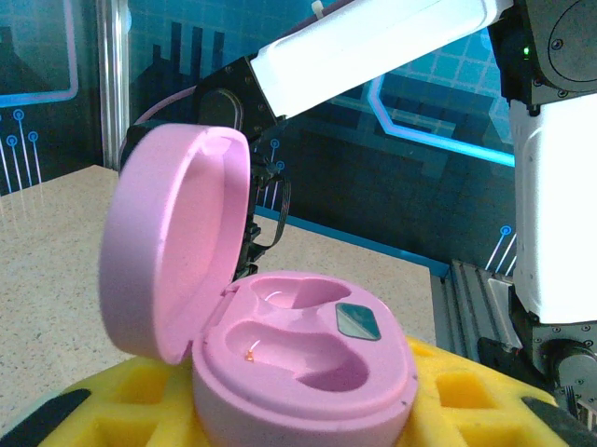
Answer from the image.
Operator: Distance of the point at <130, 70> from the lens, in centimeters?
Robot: 71.3 centimeters.
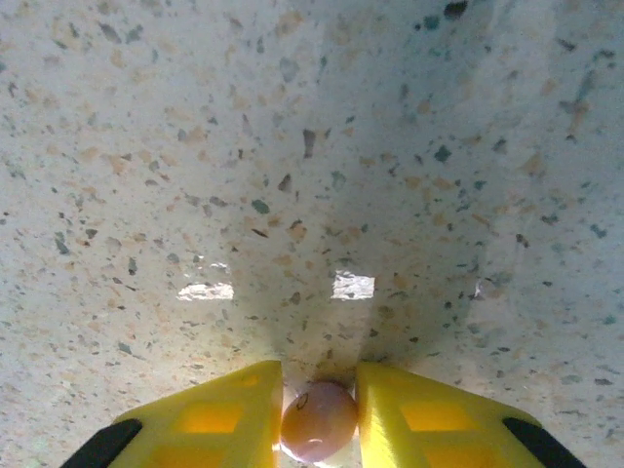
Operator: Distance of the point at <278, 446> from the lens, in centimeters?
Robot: 8.5 centimeters.
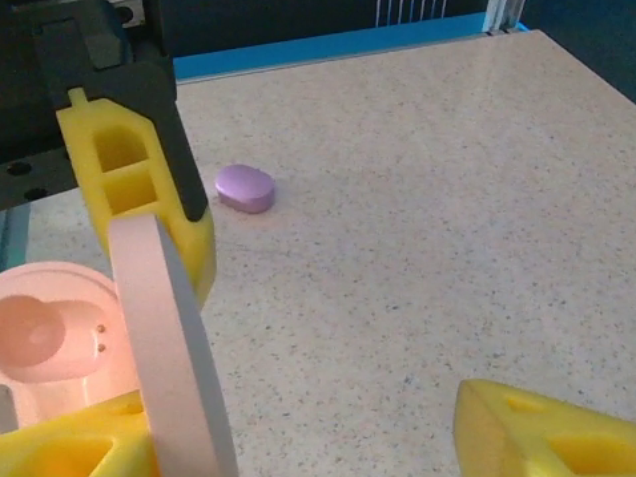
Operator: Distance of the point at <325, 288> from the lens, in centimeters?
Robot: 44.6 centimeters.
